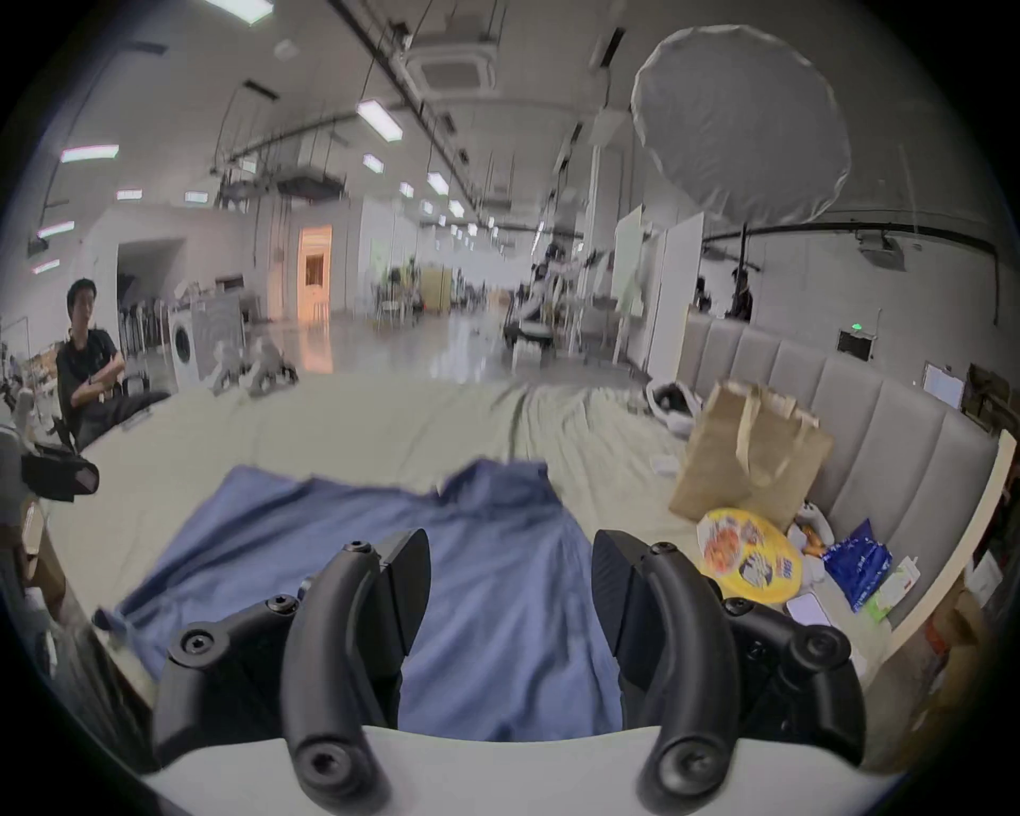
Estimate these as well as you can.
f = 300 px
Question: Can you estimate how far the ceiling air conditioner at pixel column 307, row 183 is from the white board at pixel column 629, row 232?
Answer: Approx. 250 inches

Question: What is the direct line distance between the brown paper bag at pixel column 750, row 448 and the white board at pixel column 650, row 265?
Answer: Approx. 152 inches

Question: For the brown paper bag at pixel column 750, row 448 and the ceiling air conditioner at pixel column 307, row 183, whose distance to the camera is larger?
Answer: The ceiling air conditioner

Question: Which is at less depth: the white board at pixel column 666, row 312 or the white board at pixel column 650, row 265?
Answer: The white board at pixel column 666, row 312

